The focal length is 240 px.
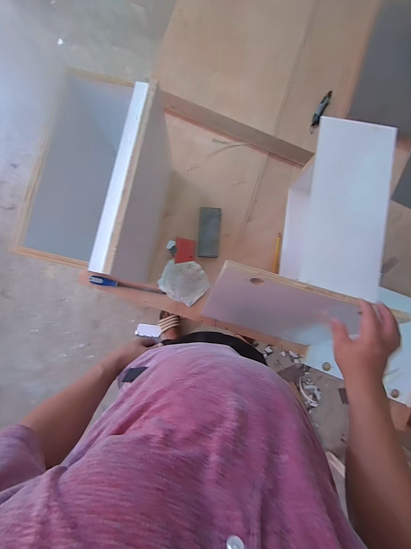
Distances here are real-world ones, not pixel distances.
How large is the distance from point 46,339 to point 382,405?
1.407 meters

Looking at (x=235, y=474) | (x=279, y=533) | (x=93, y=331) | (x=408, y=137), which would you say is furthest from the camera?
(x=93, y=331)

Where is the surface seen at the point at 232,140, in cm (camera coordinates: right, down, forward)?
(10.7, -54.6, 98.4)

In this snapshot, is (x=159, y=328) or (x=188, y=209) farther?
(x=159, y=328)

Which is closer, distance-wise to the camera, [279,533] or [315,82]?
[279,533]

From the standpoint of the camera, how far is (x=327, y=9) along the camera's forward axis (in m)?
1.011

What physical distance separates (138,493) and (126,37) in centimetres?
193.2

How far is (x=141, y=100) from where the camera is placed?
57.6cm

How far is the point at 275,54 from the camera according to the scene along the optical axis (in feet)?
3.318

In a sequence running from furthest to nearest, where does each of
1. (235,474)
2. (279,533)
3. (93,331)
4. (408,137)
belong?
(93,331), (408,137), (235,474), (279,533)

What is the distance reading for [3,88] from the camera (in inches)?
52.44

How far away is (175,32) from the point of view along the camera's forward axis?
99.1 cm

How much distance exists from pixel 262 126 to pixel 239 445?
1118 millimetres

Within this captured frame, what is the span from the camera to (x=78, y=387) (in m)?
0.429

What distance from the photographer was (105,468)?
0.591ft

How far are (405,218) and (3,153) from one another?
2.021 meters

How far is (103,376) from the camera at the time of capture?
18.25 inches

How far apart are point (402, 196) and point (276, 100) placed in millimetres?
695

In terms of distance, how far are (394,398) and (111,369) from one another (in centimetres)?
103.9

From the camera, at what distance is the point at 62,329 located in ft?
4.033

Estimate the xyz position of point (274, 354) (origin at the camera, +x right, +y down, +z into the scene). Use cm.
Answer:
(36.9, 44.1, 129.5)

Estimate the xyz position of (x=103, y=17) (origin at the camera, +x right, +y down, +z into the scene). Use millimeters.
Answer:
(-579, -1439, 1336)

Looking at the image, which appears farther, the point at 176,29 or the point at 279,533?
the point at 176,29
